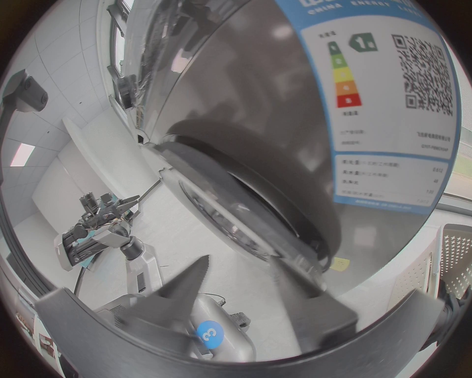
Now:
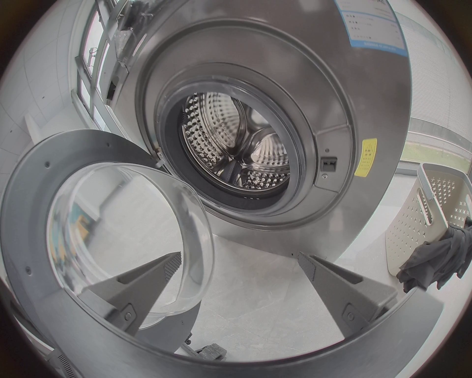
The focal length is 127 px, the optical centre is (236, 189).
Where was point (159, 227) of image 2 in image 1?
[190, 230]
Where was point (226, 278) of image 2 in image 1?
[239, 288]
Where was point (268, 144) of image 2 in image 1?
hidden
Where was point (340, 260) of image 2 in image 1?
[343, 296]
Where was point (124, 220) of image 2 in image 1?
[160, 218]
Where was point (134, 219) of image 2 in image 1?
[169, 218]
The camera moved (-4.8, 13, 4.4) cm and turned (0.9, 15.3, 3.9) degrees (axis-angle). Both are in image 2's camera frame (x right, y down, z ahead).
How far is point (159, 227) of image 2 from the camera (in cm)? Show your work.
Same point in image 1: (190, 230)
Lens distortion: too large to triangulate
Estimated depth ≈ 95.1 cm
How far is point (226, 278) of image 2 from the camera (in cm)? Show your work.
Same point in image 1: (239, 288)
Lens distortion: too large to triangulate
Estimated depth ≈ 50.1 cm
